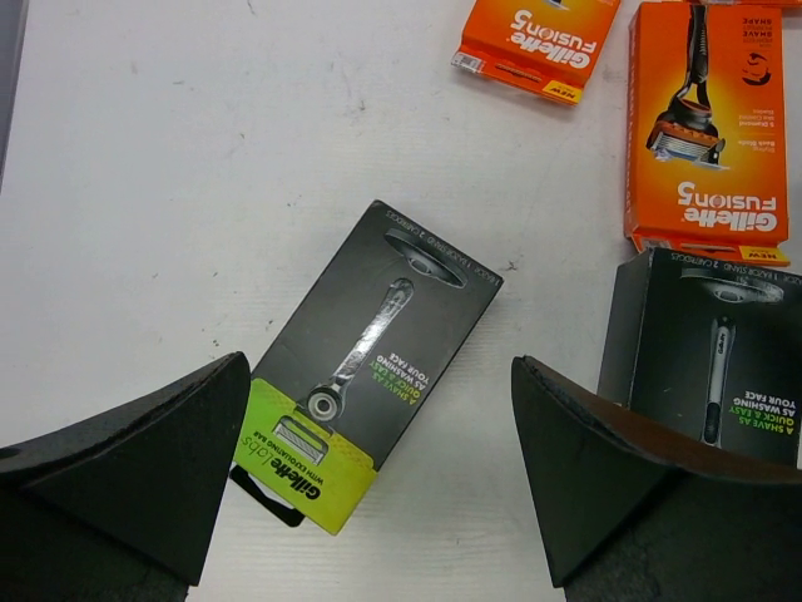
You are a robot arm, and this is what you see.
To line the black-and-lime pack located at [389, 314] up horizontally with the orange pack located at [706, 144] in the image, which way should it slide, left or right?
right
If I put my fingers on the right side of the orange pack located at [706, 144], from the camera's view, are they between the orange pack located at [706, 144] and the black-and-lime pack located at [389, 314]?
no
